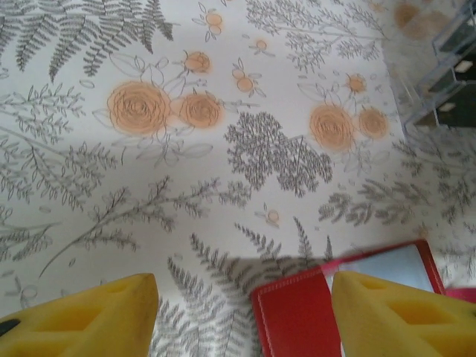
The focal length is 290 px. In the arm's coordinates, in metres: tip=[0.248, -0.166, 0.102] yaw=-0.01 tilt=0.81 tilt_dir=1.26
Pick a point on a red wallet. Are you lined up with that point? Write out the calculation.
Red wallet: pixel (291, 306)
Going straight down, the gripper lands at: (202, 279)
Gap right in the picture ≈ 0.052 m
Gap up in the picture ≈ -0.017 m
Picture right, in the arm's axes = (cos(yaw), sin(yaw)) = (cos(-0.01), sin(-0.01)) = (1.000, -0.010)
Picture up, in the arm's axes = (-sin(yaw), cos(yaw)) = (0.010, 1.000)
Move = gap right × picture right + gap up × picture up = 0.052 × (1.000, -0.010) + (-0.017) × (0.010, 1.000) = (0.052, -0.018) m
New position = tip + move = (0.248, -0.166) + (0.052, -0.018) = (0.300, -0.184) m
Distance to move = √(0.052² + (-0.018)²) = 0.055 m
Lined up (within 0.02 m)? 0.055 ≥ 0.02, so no
